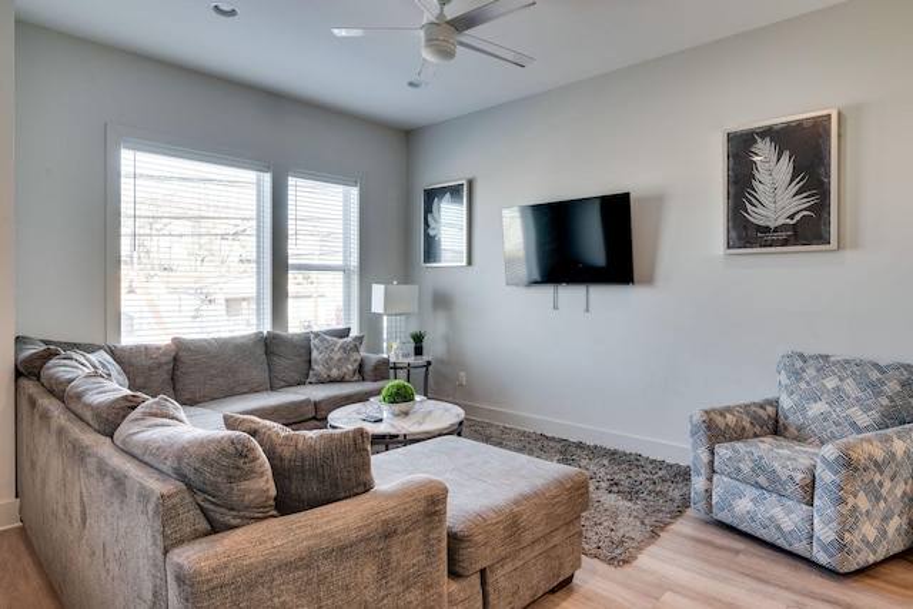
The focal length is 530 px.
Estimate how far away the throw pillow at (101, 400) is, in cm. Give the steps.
Opposite edges: (72, 381), (123, 422)
Actual size ≈ 22.8 cm
Size in the image = sqrt((123 - 72)^2 + (422 - 381)^2) = 65 px
Distance = focal length * actual size / size in the image = 530 * 22.8 / 65 = 185.9 cm
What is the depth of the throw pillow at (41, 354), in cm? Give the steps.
Opposite edges: (15, 351), (61, 351)
Actual size ≈ 23.2 cm
Size in the image = 61 - 15 = 46 px
Distance = focal length * actual size / size in the image = 530 * 23.2 / 46 = 267.3 cm
